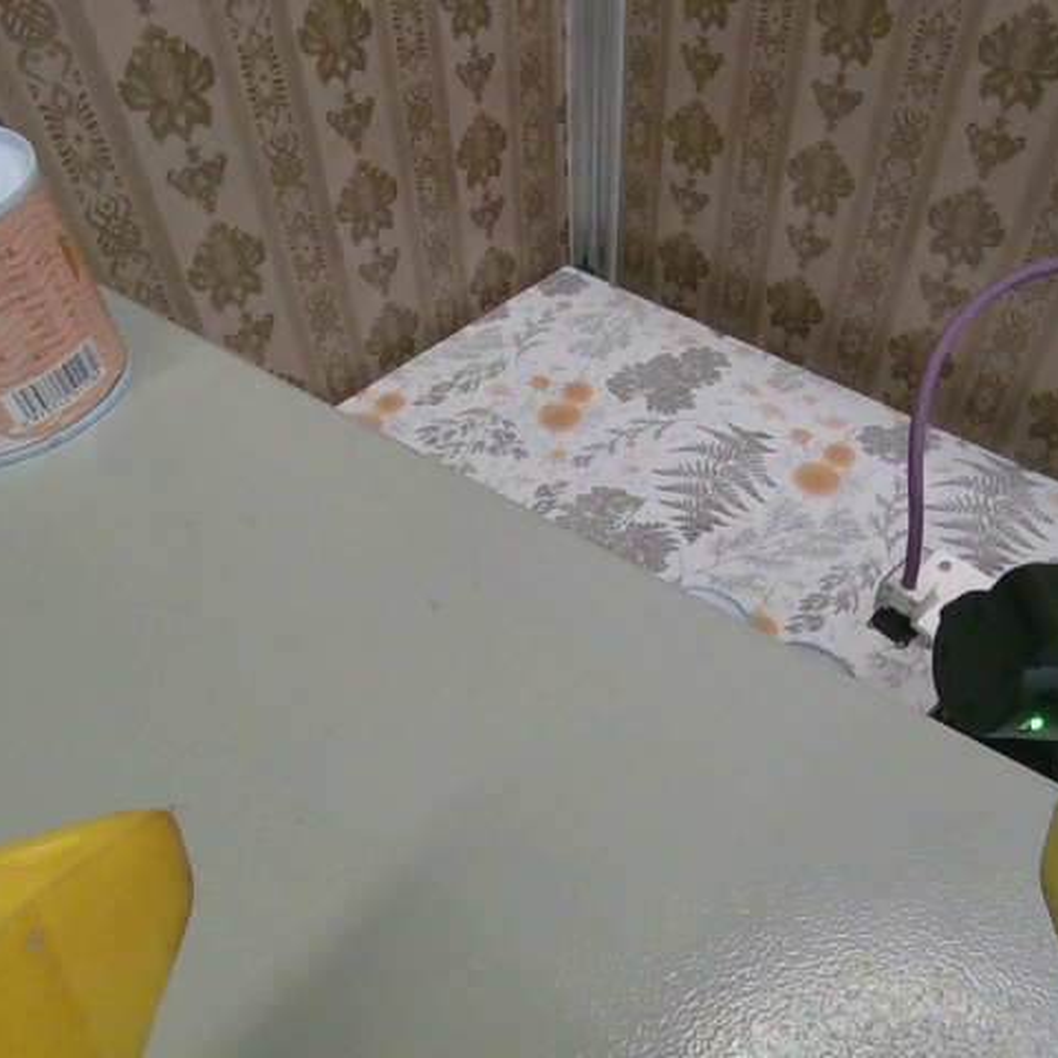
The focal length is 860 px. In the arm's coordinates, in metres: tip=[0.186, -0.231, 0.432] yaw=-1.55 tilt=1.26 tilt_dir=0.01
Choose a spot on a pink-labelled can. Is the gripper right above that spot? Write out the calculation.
Pink-labelled can: at (5, 353)
Where the gripper would land: (607, 1031)
Gap right in the image ≈ -0.153 m
Gap up in the image ≈ 0.144 m
Image right, in the arm's axes = (cos(yaw), sin(yaw)) = (cos(-1.55), sin(-1.55)) = (0.021, -1.000)
Image up, in the arm's axes = (-sin(yaw), cos(yaw)) = (1.000, 0.021)
Move = gap right · image right + gap up · image up = -0.153 · (0.021, -1.000) + 0.144 · (1.000, 0.021) = (0.141, 0.156) m
Target = tip + move = (0.186, -0.231) + (0.141, 0.156) = (0.327, -0.075) m
Distance to move = √(0.141² + 0.156²) = 0.210 m
Lined up (within 0.02 m)? 0.210 ≥ 0.02, so no
